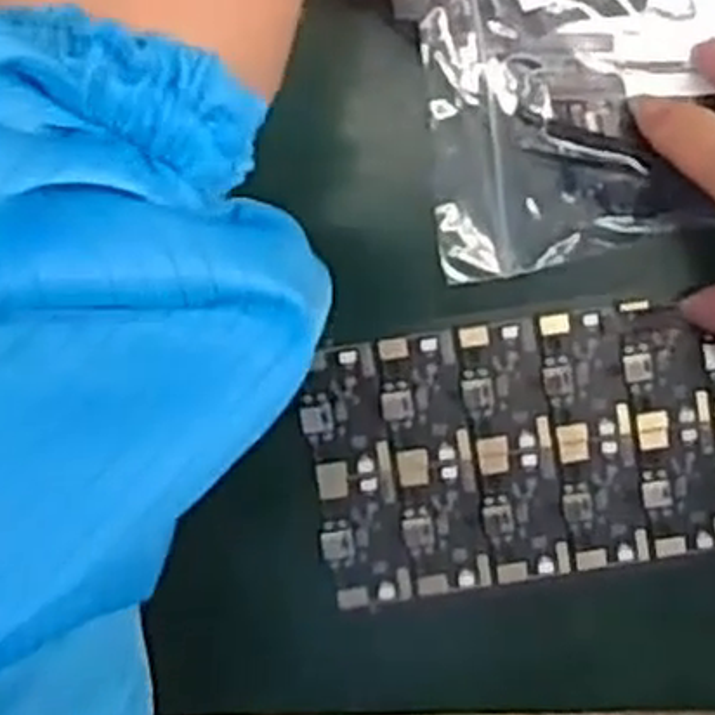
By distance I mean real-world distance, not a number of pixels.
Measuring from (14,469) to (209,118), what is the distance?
0.08 m

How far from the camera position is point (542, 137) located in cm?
30.9

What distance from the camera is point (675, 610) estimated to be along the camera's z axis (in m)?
0.39

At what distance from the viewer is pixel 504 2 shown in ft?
1.02

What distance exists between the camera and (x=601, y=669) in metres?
0.40

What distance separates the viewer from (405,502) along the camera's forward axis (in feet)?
1.14

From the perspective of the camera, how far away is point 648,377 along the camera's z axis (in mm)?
335

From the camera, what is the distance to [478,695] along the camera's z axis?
40.6cm

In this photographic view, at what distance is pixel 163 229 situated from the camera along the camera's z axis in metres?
0.22

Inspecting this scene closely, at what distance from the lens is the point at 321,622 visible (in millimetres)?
408

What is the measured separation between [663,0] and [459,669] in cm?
22.3

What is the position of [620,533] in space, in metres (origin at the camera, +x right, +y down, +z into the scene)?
(0.074, 0.050, 0.341)

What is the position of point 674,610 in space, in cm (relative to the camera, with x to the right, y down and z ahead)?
(10.4, 8.2, 39.4)

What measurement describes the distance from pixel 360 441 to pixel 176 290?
0.441 ft

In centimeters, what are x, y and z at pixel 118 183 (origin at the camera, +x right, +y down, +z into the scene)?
(-4.3, -3.2, 23.0)
